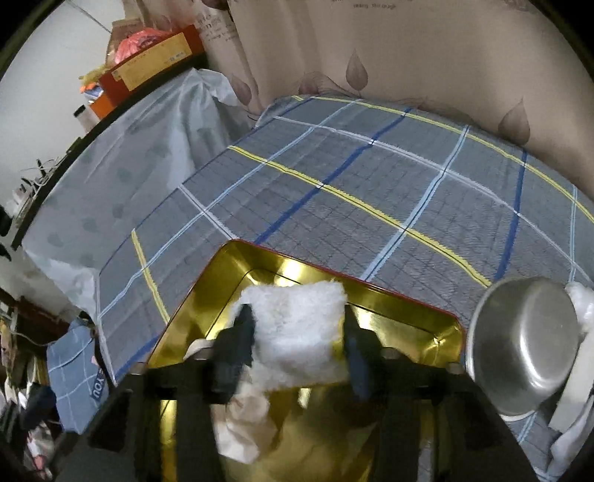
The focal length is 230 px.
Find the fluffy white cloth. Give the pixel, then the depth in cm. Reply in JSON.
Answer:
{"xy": [297, 333], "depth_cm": 10.8}

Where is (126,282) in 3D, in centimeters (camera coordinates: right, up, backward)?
(-22.7, -4.1, -24.4)

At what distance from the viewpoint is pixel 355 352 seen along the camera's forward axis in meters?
0.084

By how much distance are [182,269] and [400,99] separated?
0.418 m

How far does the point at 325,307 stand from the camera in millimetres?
114

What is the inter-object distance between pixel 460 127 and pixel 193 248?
41.0 centimetres

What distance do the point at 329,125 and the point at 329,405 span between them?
1.170 ft

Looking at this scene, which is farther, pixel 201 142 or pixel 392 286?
pixel 201 142

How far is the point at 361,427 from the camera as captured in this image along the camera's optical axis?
0.369 feet

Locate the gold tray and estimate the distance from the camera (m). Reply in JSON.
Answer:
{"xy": [408, 307], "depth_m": 0.119}

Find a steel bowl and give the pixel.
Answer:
[526,352]

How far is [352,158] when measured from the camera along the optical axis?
259 millimetres

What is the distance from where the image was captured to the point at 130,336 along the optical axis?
19.4 cm

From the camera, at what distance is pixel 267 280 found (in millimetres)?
194

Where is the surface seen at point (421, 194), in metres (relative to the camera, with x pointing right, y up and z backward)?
(0.129, 0.059, -0.205)

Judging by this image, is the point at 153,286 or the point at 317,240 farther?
the point at 153,286

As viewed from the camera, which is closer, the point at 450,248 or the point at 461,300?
the point at 461,300

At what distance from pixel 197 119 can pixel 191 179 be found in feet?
1.415

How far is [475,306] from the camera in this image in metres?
0.136

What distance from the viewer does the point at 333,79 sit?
36.4 cm
